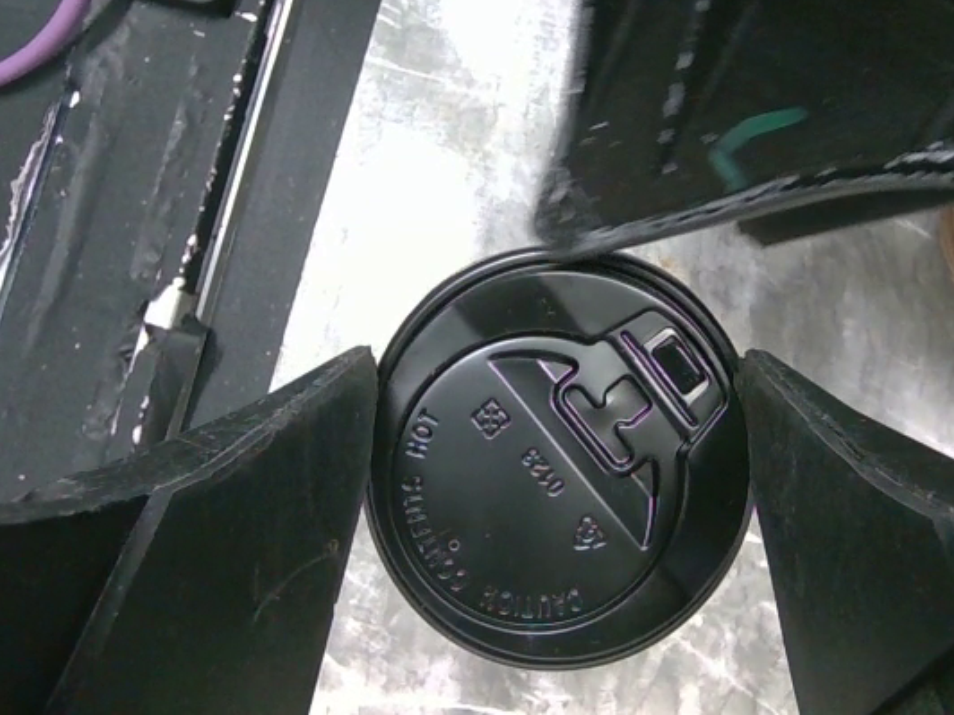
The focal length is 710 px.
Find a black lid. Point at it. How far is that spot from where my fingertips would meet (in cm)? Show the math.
Where the fingertips would meet: pixel (558, 368), depth ≈ 14.9 cm
Black lid: pixel (560, 491), depth ≈ 14.2 cm
Ahead = object depth − fingertip depth = 14.2 − 14.9 = -0.7 cm
Right of the fingertips ≈ 0.1 cm
Down from the fingertips ≈ 2.4 cm
Straight-line distance = √(ahead² + right² + down²) = √((-0.7)² + 0.1² + 2.4²) = 2.5 cm
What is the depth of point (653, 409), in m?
0.143
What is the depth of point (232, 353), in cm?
26.4
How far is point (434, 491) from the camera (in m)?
0.141
